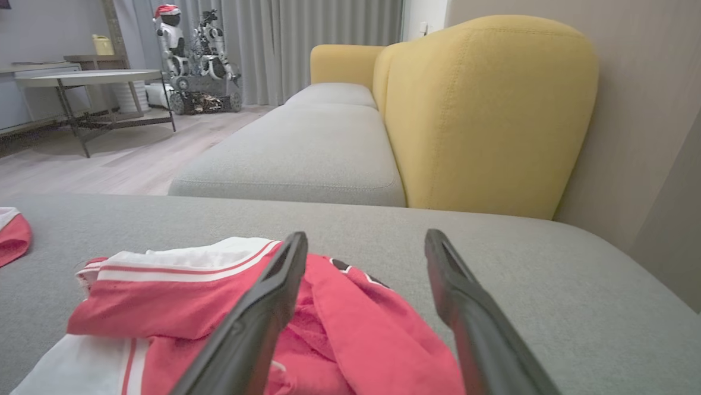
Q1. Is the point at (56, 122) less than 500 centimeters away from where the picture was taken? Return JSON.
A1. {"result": true}

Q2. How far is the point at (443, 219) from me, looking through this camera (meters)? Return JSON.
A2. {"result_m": 0.45}

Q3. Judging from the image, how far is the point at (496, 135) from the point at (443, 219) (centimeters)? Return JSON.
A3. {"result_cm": 21}

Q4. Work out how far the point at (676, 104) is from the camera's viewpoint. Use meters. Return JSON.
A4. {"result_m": 0.40}

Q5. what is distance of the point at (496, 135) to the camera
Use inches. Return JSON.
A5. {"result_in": 21}

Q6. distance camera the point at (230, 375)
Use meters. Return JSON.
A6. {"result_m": 0.06}

